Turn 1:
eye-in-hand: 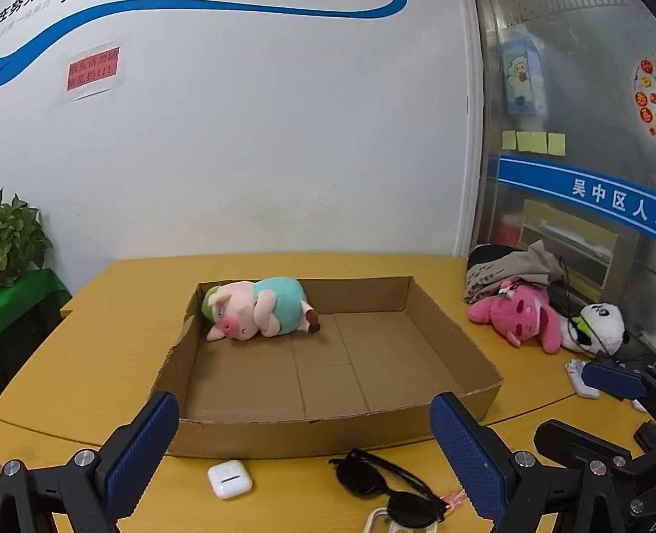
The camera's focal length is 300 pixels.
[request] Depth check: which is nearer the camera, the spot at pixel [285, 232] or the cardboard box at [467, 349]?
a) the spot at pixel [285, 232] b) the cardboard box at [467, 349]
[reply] b) the cardboard box at [467, 349]
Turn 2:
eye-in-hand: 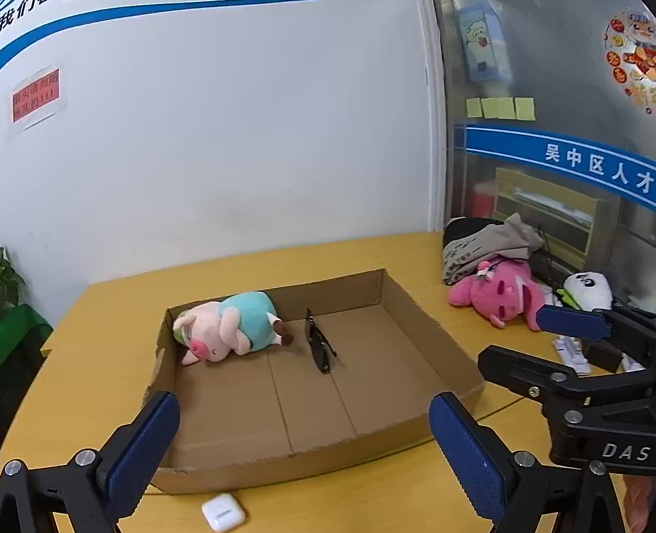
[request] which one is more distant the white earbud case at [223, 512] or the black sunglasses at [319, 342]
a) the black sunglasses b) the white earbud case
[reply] a) the black sunglasses
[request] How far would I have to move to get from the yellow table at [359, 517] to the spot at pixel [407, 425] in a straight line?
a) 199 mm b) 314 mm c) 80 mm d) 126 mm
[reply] d) 126 mm
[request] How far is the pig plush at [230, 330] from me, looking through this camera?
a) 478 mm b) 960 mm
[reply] a) 478 mm
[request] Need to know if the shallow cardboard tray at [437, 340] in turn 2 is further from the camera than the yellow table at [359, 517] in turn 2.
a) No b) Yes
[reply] b) Yes
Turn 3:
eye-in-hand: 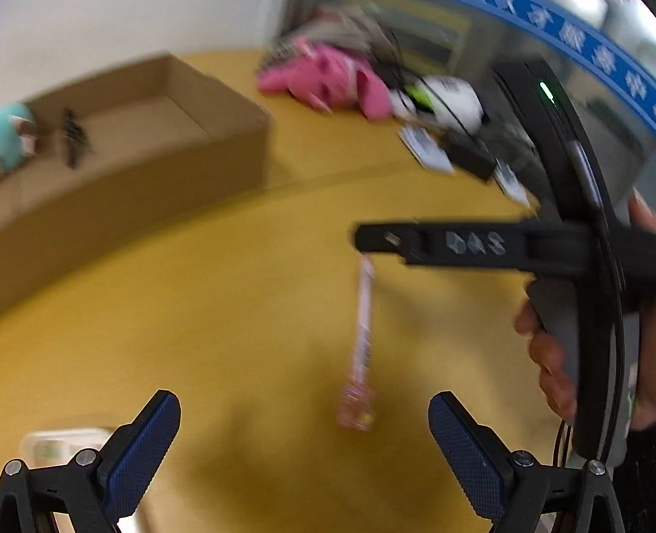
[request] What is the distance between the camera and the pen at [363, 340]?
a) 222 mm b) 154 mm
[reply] a) 222 mm
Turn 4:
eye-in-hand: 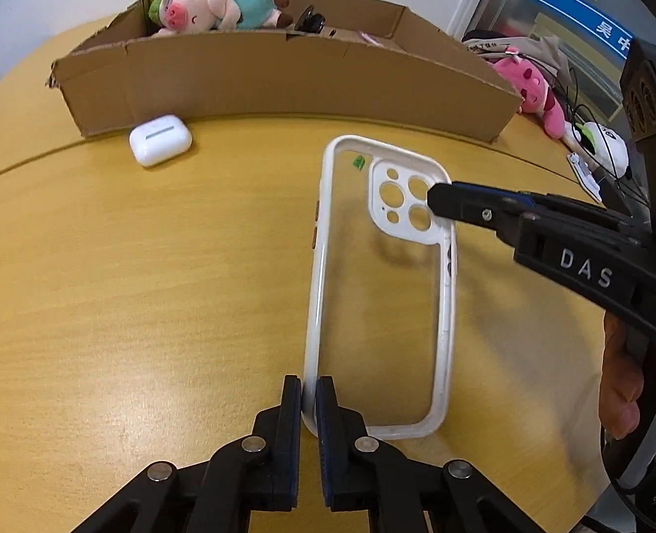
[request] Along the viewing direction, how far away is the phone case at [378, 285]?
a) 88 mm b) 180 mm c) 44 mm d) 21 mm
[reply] b) 180 mm
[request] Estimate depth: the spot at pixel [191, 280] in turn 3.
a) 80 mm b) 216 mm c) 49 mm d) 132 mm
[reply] b) 216 mm
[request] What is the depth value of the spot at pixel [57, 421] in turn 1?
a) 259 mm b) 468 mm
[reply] a) 259 mm
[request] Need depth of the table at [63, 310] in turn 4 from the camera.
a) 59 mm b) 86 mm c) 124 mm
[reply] c) 124 mm
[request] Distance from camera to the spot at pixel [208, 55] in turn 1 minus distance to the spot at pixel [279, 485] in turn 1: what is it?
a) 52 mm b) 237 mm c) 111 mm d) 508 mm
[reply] d) 508 mm
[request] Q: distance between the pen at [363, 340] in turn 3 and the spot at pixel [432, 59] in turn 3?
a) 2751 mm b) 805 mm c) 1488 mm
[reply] b) 805 mm
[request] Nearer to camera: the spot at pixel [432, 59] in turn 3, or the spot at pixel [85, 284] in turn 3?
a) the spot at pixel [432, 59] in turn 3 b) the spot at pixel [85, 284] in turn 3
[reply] b) the spot at pixel [85, 284] in turn 3
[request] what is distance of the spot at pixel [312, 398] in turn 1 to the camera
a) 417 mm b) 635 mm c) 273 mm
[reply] a) 417 mm
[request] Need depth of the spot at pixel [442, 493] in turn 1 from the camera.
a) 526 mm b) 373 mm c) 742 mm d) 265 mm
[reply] d) 265 mm
